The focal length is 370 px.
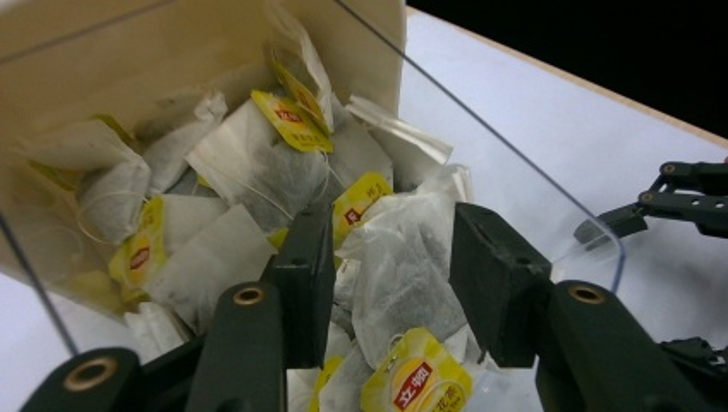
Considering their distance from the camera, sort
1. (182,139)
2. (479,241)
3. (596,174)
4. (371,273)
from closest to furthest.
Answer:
1. (479,241)
2. (371,273)
3. (182,139)
4. (596,174)

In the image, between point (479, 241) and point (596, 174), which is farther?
point (596, 174)

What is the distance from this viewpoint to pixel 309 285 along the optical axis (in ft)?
0.231

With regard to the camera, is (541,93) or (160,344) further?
(541,93)

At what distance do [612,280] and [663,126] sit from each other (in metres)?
0.185

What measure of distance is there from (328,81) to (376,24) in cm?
2.8

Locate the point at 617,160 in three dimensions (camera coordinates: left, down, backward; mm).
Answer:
(-216, -39, -315)

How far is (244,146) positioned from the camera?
0.442 ft

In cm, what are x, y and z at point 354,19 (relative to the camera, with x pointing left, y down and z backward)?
(0.4, -6.8, -13.5)

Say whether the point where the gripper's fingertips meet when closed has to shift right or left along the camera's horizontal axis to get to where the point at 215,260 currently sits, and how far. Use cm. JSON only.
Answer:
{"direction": "left", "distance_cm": 5.6}

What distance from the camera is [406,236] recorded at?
114mm

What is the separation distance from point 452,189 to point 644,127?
31.2cm

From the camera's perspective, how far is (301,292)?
0.071 m

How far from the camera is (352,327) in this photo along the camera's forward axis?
0.120 metres

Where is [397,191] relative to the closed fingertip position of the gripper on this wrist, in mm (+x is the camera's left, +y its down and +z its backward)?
(-4, -13, -38)

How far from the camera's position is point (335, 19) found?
0.458 ft

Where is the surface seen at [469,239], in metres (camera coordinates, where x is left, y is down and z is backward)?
(-0.024, 0.008, -0.086)

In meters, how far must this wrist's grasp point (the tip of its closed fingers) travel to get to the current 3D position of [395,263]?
0.010

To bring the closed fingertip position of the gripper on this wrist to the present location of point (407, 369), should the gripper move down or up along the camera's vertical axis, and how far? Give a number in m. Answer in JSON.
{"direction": "down", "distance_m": 0.040}

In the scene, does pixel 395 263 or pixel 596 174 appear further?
pixel 596 174

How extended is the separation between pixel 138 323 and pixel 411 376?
0.074 metres

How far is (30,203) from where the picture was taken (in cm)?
12.6

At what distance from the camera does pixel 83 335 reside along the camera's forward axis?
0.237 metres

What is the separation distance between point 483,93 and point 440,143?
27.9 cm

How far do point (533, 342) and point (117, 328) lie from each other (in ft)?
0.853

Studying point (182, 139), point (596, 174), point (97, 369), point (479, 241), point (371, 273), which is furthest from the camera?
point (596, 174)

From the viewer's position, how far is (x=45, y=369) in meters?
0.225
